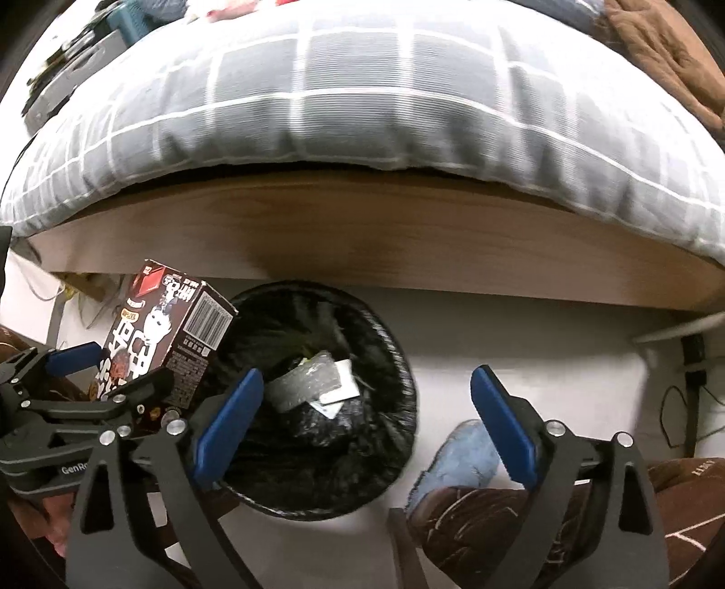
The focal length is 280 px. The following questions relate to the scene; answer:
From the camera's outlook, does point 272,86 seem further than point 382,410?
No

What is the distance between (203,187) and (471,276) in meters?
0.263

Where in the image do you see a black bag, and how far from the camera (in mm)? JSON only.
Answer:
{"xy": [395, 364], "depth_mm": 288}

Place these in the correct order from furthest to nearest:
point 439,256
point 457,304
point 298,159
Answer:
point 457,304 > point 439,256 > point 298,159

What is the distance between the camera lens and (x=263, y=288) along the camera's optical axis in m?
0.322

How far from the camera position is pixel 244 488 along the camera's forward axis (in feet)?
0.803

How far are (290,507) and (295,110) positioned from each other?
1.138ft

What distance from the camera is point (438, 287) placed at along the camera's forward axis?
31.2 cm

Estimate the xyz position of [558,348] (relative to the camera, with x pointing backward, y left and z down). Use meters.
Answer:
(-0.525, -0.435, 0.121)

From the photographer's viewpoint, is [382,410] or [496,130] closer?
[496,130]

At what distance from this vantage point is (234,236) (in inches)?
9.28

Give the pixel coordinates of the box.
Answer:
[176, 335]

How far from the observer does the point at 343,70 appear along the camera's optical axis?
0.311 ft

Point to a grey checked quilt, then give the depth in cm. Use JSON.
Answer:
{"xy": [362, 113], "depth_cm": 10.4}

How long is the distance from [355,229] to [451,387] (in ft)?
1.364

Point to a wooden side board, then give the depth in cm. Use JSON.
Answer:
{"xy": [362, 230], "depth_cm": 22.0}

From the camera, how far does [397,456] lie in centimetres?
24.9

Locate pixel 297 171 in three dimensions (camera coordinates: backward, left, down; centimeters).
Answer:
(-16.9, 4.8, -8.3)

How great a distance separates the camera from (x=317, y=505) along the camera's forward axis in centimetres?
23.6

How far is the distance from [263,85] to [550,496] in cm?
18.4

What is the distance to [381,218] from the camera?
0.203 metres
